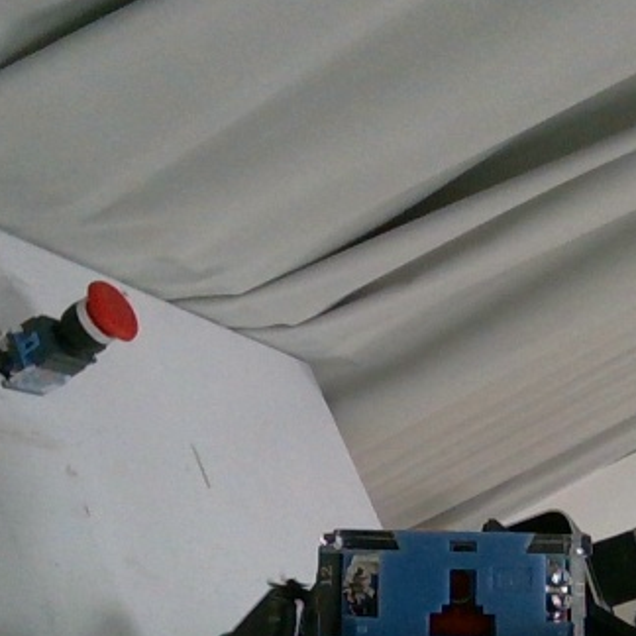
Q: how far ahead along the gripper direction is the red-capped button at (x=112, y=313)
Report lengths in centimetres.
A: The red-capped button at (x=112, y=313) is 34 centimetres ahead.
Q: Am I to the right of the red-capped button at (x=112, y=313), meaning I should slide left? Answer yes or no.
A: yes
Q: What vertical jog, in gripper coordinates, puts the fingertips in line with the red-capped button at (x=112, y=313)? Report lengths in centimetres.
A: You'd move 10 centimetres down.
